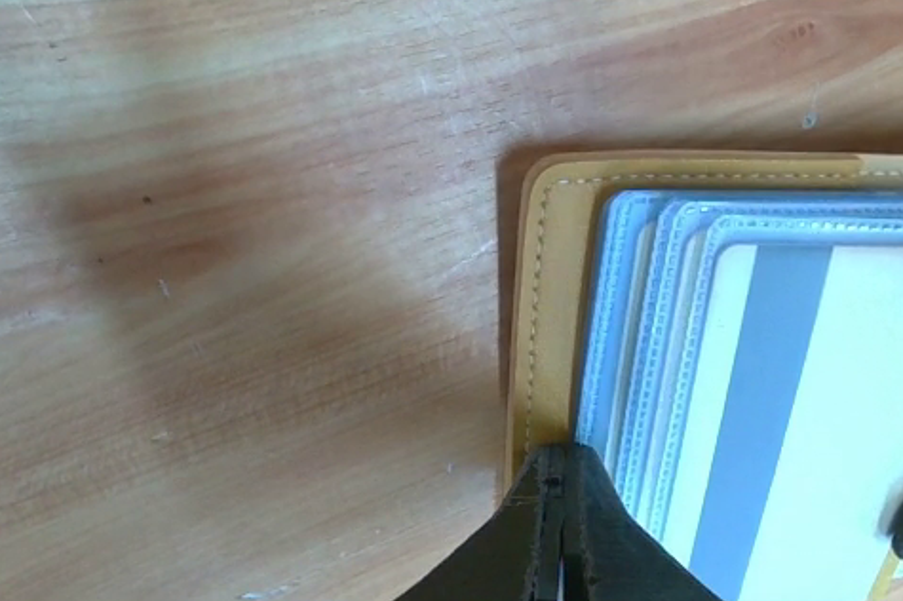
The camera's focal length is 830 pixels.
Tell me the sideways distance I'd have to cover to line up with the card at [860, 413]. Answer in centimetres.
5 centimetres to the right

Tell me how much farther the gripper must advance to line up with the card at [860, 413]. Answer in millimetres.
5 millimetres

